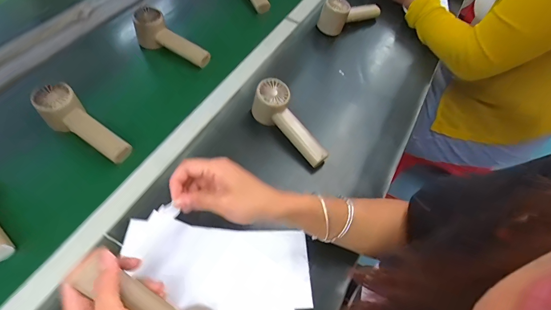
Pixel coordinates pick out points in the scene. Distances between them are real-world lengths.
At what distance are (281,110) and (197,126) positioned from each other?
5.42 inches

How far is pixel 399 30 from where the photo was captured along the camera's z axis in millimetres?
717

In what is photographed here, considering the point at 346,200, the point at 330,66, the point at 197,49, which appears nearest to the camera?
the point at 346,200

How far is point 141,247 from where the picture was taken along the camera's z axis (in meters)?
0.407

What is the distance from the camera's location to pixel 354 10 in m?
0.702

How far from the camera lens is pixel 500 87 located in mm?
666

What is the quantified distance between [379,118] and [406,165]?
202 mm

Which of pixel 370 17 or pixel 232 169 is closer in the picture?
pixel 232 169

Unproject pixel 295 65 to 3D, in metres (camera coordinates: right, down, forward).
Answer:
(0.053, -0.239, 0.846)

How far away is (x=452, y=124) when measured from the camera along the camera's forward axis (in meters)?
0.796

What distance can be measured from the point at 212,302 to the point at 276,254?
0.323 ft

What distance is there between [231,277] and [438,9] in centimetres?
68.2

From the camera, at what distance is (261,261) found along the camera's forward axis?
1.372 feet

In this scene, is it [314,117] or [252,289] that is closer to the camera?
[252,289]

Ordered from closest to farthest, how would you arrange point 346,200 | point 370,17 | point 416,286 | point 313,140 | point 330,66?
1. point 416,286
2. point 346,200
3. point 313,140
4. point 370,17
5. point 330,66

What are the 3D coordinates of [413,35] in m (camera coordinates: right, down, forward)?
(0.308, -0.265, 0.704)

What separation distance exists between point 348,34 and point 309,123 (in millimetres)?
344

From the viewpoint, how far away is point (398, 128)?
84.3 centimetres

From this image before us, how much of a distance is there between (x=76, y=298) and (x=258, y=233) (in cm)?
21.6

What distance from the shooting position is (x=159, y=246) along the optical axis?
0.412m

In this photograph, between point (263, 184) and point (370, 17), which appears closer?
point (263, 184)

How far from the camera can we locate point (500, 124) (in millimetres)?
761

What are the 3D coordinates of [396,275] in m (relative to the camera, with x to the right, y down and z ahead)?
(0.105, 0.104, 0.274)
